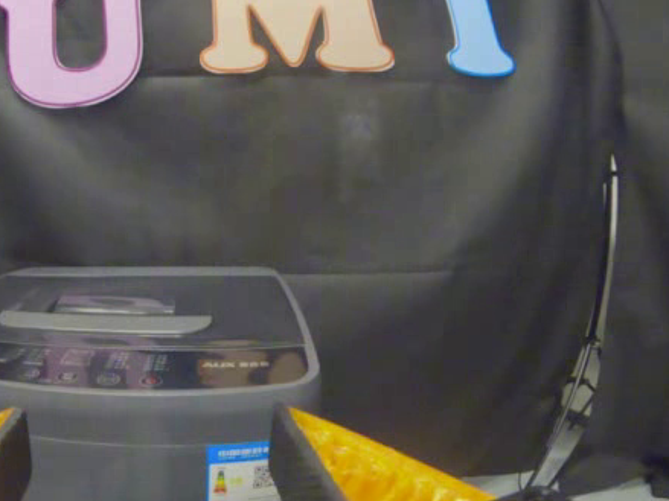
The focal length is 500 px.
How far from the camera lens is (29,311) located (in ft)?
1.394

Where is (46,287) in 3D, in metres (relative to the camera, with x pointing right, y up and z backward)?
(-0.333, -0.054, -0.514)

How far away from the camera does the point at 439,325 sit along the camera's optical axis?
2.957 ft

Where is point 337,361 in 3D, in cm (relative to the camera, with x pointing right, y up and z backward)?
(1.4, -22.2, -86.7)

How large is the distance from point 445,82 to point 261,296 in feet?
1.865

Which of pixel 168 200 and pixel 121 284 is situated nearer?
pixel 121 284

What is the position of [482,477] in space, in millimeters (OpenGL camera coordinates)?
(423, -636, -1107)

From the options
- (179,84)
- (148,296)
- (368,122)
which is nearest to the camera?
(148,296)

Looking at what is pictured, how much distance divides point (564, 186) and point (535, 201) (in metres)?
0.088

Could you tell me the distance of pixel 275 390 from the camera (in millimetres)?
351

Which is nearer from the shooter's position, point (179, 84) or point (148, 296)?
point (148, 296)

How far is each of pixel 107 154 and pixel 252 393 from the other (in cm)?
59.3

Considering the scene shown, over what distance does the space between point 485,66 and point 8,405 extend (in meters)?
0.923

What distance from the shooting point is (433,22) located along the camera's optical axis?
817 mm

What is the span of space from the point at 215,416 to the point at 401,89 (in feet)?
2.275

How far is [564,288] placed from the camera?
97.4 centimetres

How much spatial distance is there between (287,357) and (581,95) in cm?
88.9

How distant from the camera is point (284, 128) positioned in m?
0.785

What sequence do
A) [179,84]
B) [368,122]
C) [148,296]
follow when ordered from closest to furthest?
[148,296] < [179,84] < [368,122]

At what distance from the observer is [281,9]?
73.2cm

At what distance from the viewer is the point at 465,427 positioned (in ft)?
3.219

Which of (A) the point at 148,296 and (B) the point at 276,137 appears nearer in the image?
(A) the point at 148,296

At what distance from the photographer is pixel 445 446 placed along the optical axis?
38.58 inches
